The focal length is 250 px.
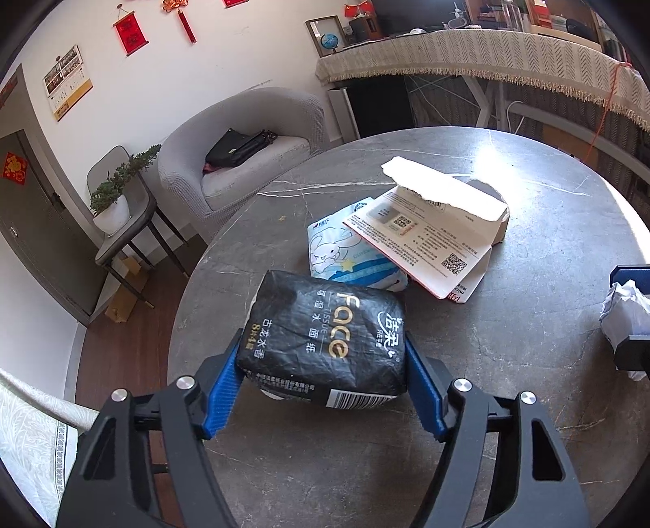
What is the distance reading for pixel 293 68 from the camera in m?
1.175

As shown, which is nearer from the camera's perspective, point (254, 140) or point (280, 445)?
point (280, 445)

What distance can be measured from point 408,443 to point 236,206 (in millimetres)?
969

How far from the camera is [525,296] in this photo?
110mm

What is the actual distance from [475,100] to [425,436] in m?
1.507

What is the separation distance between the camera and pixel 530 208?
0.489 feet

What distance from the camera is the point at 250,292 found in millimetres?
187

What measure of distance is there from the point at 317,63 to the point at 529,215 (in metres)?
1.667

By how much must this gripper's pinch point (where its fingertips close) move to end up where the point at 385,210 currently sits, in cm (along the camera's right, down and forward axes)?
(3.7, -6.9, 1.1)

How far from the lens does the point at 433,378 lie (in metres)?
0.079

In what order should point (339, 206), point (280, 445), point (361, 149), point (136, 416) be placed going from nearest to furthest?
point (136, 416) → point (280, 445) → point (339, 206) → point (361, 149)

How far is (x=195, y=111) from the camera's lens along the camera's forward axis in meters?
1.084

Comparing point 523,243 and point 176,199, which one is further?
point 176,199

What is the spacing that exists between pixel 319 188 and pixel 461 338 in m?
0.208

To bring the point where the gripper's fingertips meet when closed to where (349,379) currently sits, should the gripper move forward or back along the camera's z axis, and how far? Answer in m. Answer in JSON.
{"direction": "back", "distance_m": 0.040}

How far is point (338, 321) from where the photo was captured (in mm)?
105

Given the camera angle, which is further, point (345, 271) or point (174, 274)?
point (174, 274)

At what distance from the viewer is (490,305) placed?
11.8 centimetres

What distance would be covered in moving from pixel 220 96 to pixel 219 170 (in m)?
0.544

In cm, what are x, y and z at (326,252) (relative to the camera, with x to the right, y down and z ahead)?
(0.2, -1.1, 15.9)

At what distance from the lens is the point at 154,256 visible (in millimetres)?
1434

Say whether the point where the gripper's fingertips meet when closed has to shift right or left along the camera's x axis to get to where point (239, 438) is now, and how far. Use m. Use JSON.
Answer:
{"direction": "left", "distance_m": 0.046}

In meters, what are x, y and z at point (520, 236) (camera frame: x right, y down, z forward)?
(0.142, -0.023, 0.137)

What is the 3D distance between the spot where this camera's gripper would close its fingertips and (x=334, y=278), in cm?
3.2

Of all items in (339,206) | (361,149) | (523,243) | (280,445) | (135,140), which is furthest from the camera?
(135,140)

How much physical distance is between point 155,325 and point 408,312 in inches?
51.16

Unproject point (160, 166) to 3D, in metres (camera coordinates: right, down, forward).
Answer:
(-0.637, -0.404, 0.769)
